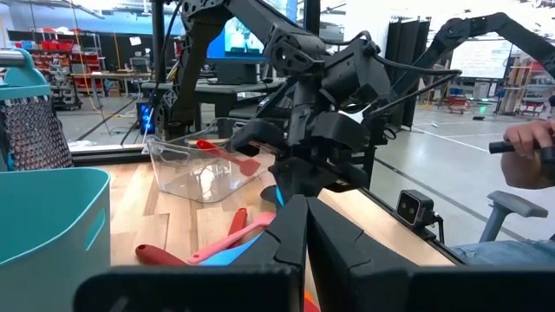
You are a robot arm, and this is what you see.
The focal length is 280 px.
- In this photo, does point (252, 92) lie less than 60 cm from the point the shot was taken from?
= no
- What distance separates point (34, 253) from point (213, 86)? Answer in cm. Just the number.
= 96.6
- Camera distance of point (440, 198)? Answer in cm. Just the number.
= 229.5
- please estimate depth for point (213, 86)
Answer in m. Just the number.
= 1.094
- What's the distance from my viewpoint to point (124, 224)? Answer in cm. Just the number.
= 43.4
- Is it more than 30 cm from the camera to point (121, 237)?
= yes
